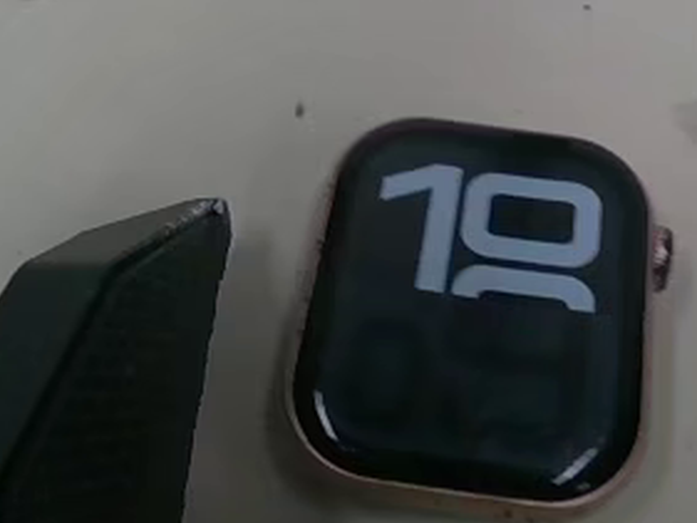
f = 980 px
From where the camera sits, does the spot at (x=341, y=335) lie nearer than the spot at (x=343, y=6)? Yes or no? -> Yes.
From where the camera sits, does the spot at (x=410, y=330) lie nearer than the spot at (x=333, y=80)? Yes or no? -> Yes.
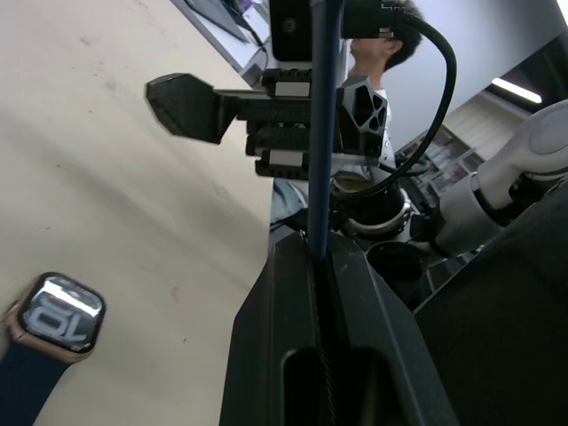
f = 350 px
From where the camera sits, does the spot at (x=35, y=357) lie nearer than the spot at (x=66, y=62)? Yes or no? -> Yes.
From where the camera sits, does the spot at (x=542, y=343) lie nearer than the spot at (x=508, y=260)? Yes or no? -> Yes.
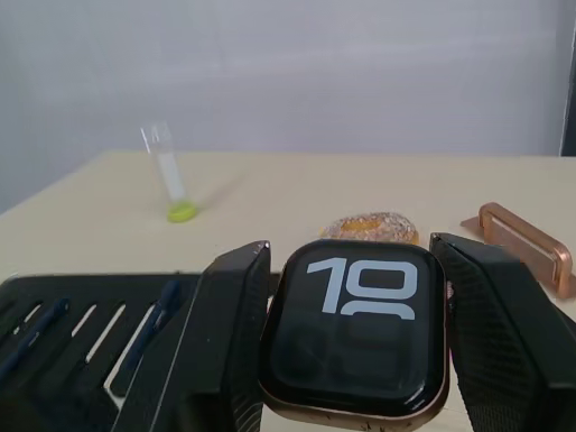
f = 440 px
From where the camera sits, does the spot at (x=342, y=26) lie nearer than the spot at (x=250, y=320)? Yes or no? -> No.
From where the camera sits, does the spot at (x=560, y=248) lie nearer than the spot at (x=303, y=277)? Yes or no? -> No.
